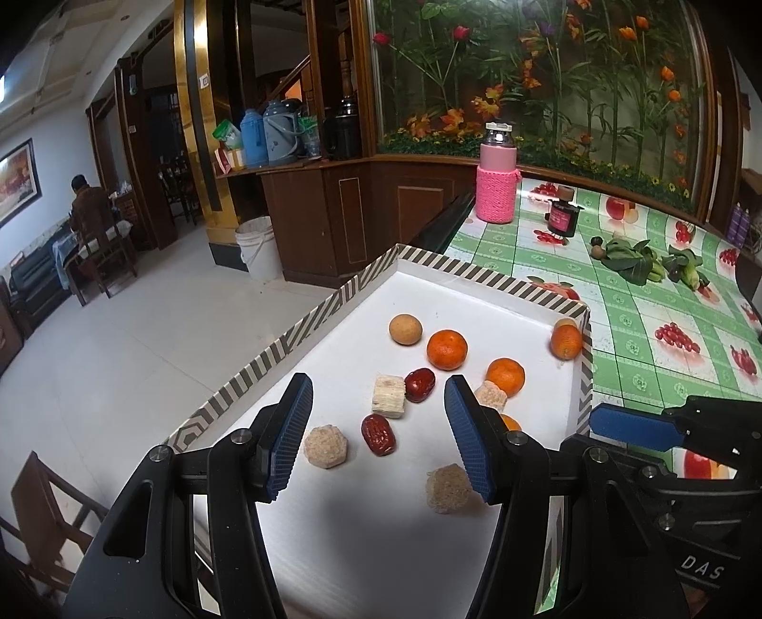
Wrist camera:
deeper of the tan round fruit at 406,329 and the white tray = tan round fruit
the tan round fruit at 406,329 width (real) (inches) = 1.1
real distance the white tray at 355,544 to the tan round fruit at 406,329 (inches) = 6.6
